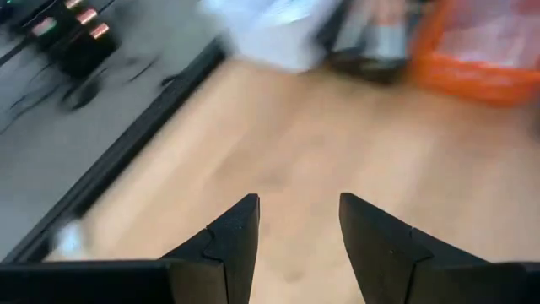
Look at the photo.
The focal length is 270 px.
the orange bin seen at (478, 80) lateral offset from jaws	18 centimetres right
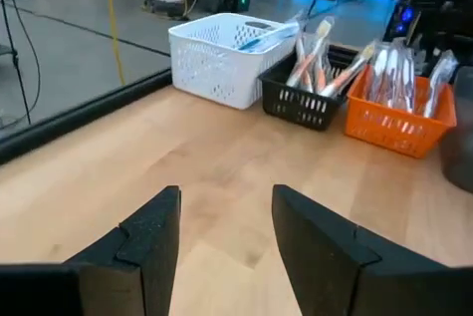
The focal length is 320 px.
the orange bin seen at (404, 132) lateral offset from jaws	23 centimetres right
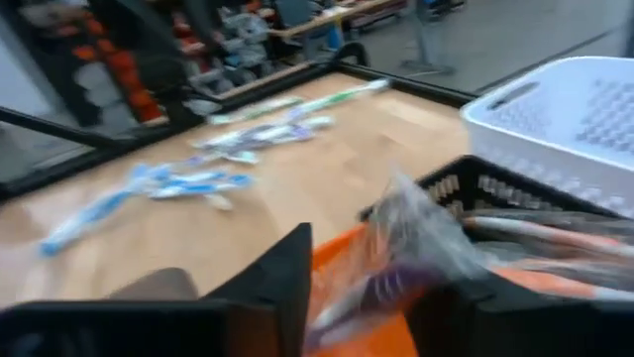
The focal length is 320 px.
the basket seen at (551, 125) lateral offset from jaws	22 centimetres right
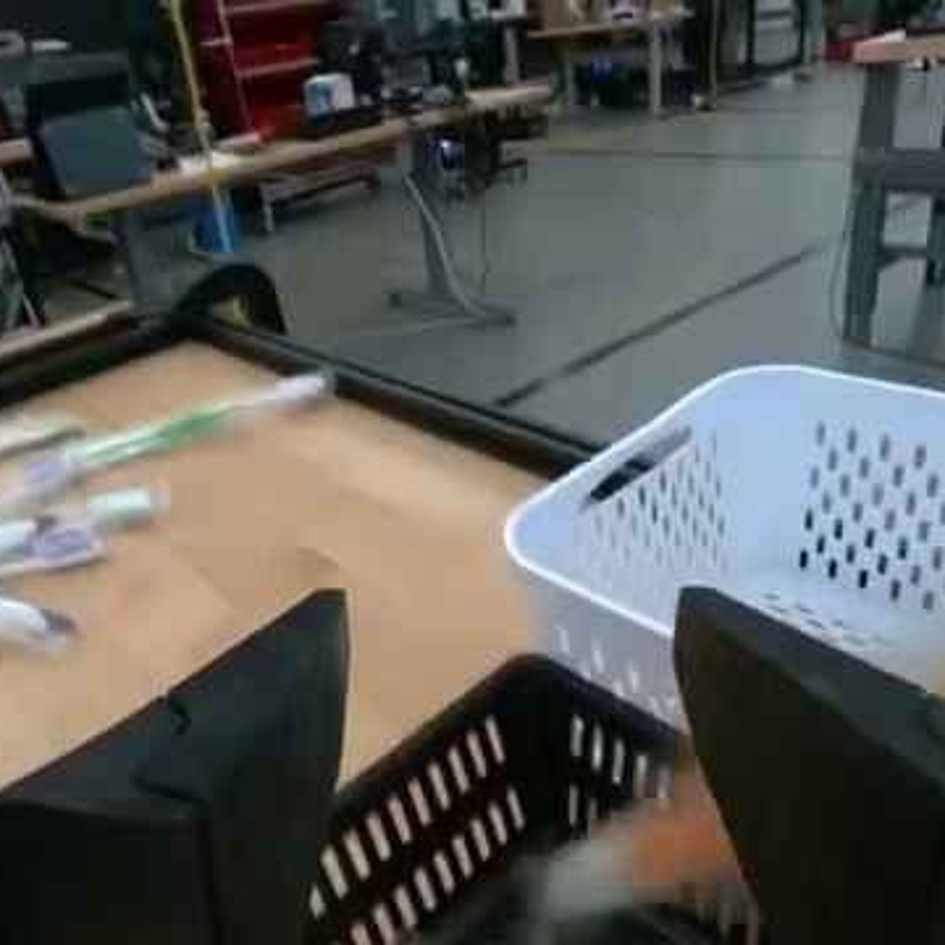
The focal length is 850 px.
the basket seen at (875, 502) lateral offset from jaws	15 centimetres right
